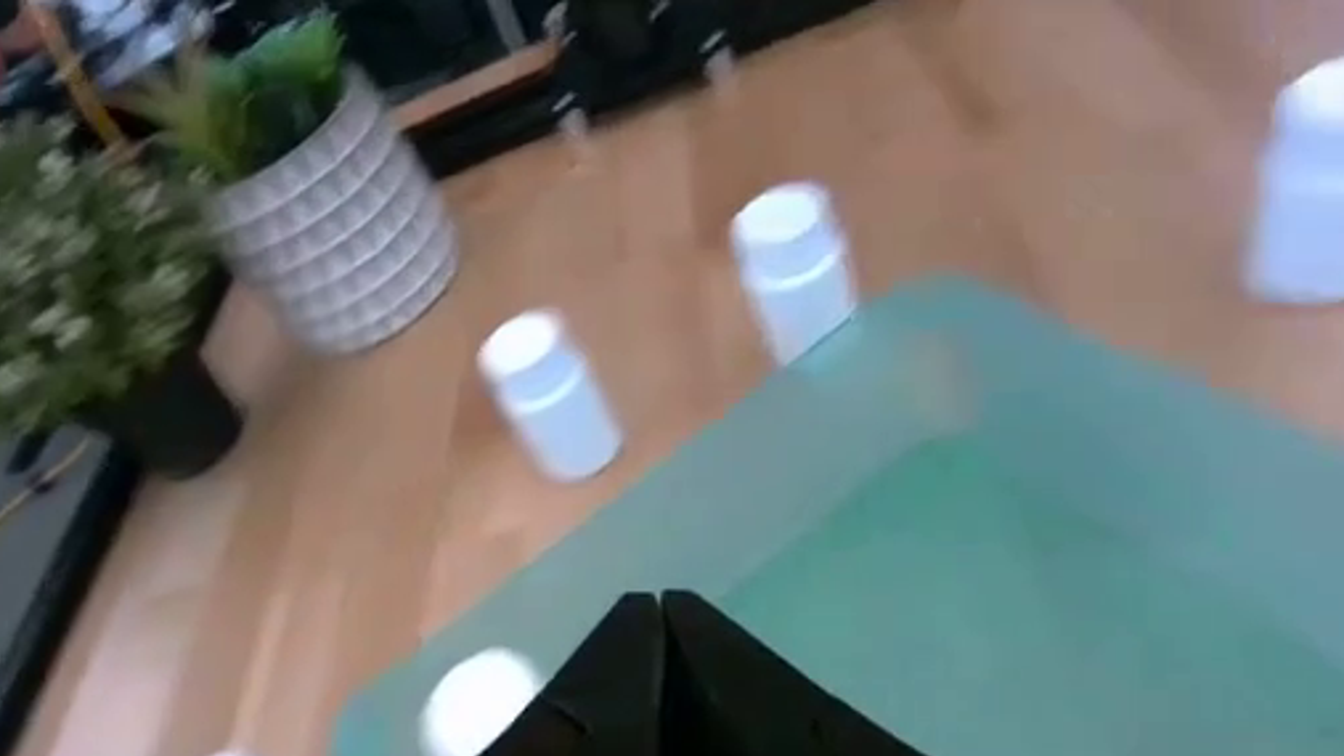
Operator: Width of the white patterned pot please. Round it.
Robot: approx. 12 centimetres
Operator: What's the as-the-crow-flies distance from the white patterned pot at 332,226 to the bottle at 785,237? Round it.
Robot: approx. 27 centimetres
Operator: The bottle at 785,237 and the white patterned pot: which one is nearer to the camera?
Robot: the bottle
